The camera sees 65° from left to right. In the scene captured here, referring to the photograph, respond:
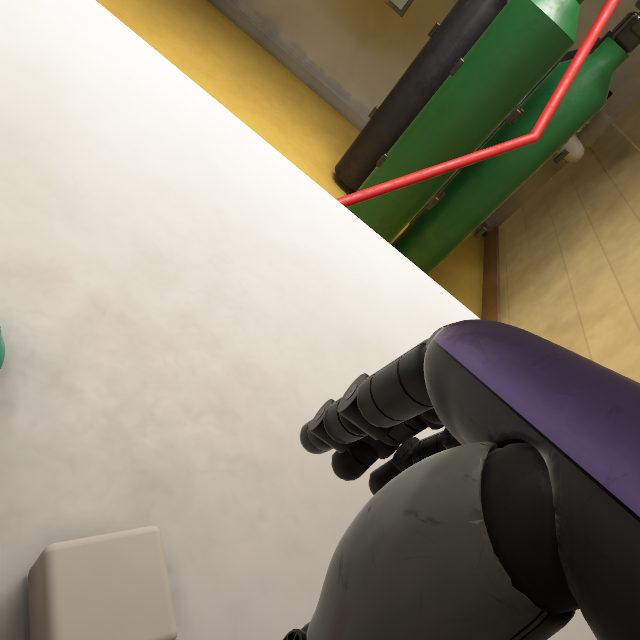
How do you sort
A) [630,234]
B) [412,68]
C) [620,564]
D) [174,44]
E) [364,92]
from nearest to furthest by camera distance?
[620,564]
[630,234]
[412,68]
[174,44]
[364,92]

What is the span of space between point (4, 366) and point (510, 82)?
7.208 feet

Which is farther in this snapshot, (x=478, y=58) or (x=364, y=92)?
(x=364, y=92)

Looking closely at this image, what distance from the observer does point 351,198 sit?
73.60 inches

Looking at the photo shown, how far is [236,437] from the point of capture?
0.593 meters

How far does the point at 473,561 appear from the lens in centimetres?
11.3

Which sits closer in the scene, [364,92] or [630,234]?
[630,234]

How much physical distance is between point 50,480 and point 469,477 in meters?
0.442

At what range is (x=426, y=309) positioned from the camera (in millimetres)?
1090

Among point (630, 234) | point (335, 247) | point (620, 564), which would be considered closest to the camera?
point (620, 564)

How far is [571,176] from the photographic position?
3519 millimetres

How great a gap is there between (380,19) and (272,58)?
2.885 feet

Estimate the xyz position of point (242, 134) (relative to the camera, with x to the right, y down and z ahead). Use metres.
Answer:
(-0.172, -0.411, 1.104)

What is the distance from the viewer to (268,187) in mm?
1021

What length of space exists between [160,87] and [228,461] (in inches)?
32.06

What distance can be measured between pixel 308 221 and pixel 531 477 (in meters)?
0.948

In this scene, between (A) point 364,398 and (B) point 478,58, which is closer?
(A) point 364,398

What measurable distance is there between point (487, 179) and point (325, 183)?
39.72 inches

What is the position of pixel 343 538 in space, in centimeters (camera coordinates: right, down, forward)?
(0.7, 6.3, 14.3)

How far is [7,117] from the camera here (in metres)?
0.707

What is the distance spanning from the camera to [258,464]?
1.925ft

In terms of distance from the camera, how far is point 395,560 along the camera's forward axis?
12.2 cm

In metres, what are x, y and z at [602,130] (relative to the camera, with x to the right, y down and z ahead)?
(1.867, -1.252, 3.291)
